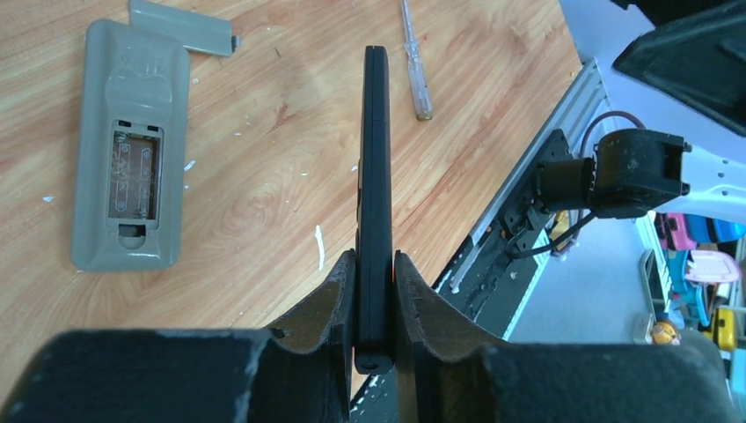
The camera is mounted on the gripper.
width of the flat matte-black remote control seen at (376,159): 1.2 cm
camera range to the flat matte-black remote control seen at (376,159): 14.9 cm
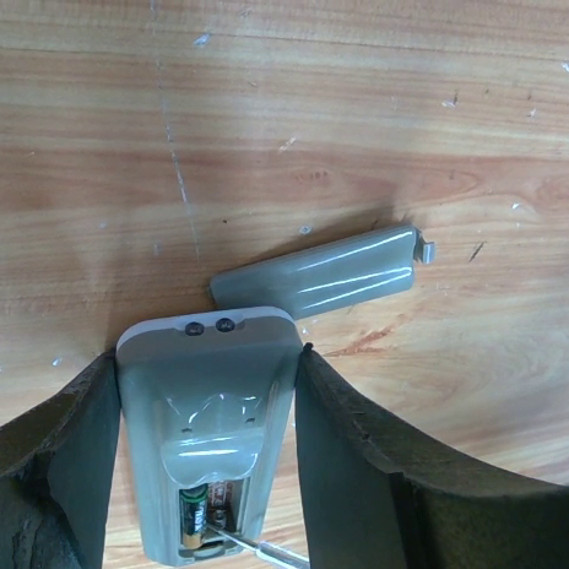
camera range to the grey cover seen at (320,272): 14.3 cm
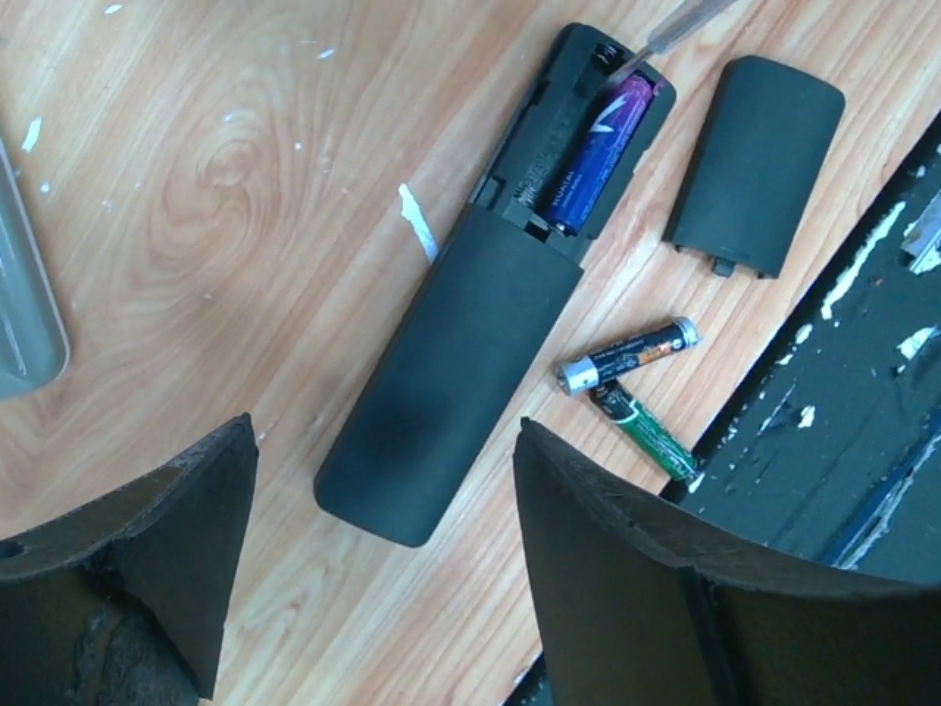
camera range to the black base rail seen at (874,441): 21.2 cm
